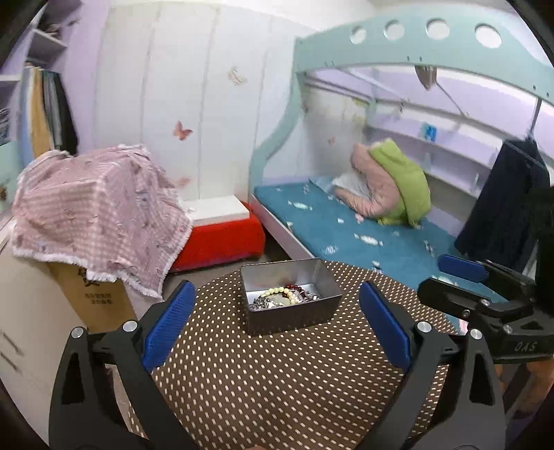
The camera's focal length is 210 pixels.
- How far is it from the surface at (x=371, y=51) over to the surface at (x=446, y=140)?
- Approximately 999 mm.
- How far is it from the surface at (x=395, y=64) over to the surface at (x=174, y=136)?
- Approximately 1317 mm.
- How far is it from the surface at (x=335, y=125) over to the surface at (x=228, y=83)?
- Approximately 989 mm.
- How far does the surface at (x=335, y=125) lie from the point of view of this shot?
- 1688 mm, roughly.
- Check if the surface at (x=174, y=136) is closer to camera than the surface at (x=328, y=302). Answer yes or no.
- no
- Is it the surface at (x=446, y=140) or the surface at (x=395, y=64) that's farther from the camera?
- The surface at (x=446, y=140) is the more distant one.
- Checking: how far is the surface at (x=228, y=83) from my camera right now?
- It's 1164 mm away.
